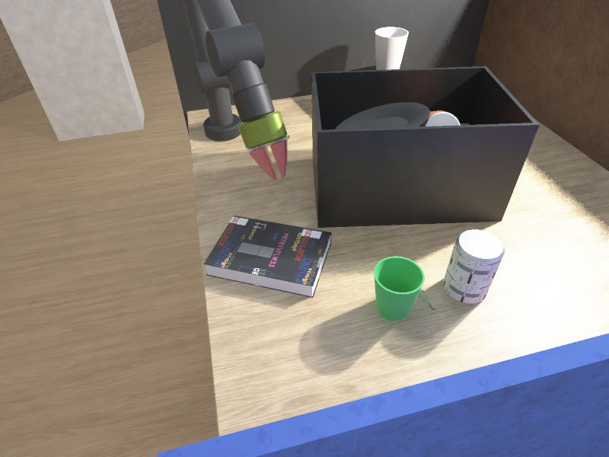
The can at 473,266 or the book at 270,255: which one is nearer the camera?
the can
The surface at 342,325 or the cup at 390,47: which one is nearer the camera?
the surface at 342,325
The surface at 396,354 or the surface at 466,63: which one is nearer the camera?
the surface at 396,354
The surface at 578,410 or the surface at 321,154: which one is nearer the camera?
the surface at 578,410
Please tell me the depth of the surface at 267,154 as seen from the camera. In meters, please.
0.821 meters
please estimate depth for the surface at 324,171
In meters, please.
0.765 meters
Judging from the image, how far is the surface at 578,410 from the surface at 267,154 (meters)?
0.626 meters
